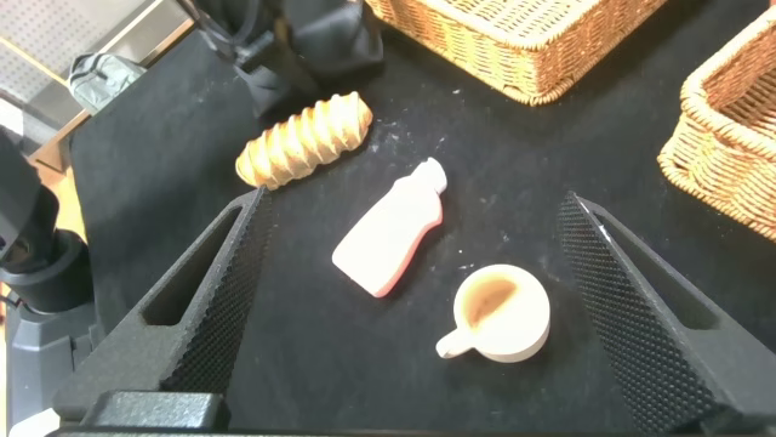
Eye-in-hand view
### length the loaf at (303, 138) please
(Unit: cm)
About 14.4cm.

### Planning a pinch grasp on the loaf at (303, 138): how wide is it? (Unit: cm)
About 5.5cm.

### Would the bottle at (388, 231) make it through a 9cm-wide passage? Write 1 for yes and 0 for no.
1

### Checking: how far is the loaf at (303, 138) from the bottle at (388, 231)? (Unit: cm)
About 14.0cm.

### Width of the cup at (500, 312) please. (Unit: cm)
About 5.7cm.

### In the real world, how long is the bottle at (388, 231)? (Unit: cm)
About 11.1cm.

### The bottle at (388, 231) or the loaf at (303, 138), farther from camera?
The loaf.

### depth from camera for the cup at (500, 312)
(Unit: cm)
About 27.1cm.

